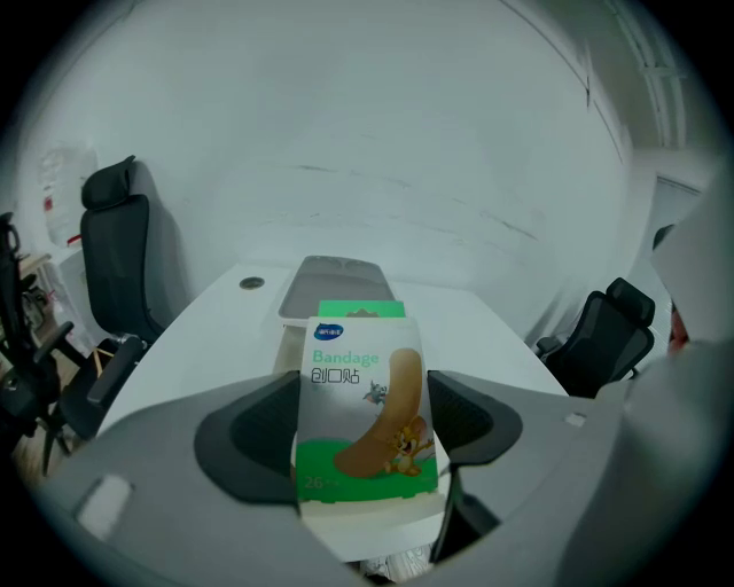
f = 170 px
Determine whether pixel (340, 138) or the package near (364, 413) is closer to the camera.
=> the package near (364, 413)
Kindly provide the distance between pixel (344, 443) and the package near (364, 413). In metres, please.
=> about 0.018 metres
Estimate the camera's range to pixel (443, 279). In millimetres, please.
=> about 645 millimetres
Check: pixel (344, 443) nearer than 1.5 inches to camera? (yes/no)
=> no
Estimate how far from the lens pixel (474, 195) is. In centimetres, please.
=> about 49.6 centimetres
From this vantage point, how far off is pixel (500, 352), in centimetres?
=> about 37.5 centimetres
